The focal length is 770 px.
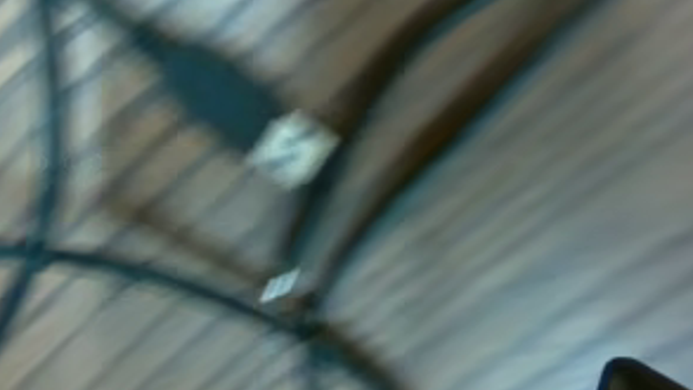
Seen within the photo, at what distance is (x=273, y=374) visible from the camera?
7.44 inches

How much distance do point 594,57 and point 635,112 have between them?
0.58 inches

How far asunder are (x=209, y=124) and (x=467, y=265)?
2.61 inches

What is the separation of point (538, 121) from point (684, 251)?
44mm

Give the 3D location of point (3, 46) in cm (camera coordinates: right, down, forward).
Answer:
(-7.7, -3.3, 16.2)

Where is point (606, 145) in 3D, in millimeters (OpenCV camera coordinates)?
(55, -11, 173)

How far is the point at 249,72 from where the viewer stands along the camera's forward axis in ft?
0.541

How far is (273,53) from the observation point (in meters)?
0.164

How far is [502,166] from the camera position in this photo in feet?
0.570

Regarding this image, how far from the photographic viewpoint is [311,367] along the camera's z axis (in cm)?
18.8

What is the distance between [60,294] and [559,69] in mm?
125

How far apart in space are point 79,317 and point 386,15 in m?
0.102

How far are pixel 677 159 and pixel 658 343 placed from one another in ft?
0.142

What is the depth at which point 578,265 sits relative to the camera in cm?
18.1

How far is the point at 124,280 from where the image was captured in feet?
0.592

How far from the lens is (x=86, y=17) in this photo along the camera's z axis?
0.161 meters

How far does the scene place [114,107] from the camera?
167mm

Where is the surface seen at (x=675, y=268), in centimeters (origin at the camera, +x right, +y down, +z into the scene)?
(7.1, 1.5, 18.2)
